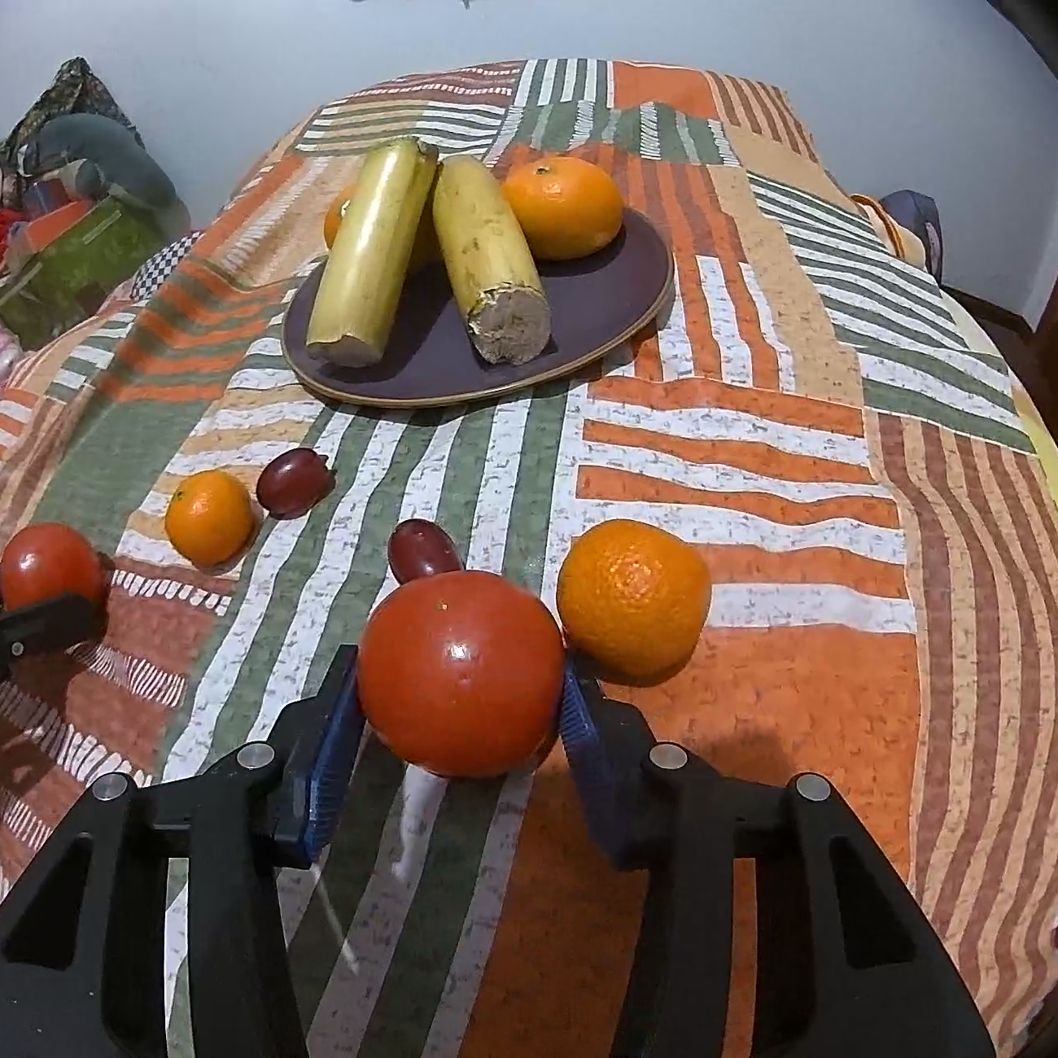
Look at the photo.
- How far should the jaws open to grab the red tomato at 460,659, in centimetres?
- 4.2 cm
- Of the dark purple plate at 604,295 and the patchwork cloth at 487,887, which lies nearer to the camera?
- the patchwork cloth
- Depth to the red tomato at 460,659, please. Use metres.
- 0.092 m
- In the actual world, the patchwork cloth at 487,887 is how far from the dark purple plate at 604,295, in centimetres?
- 21.6 cm
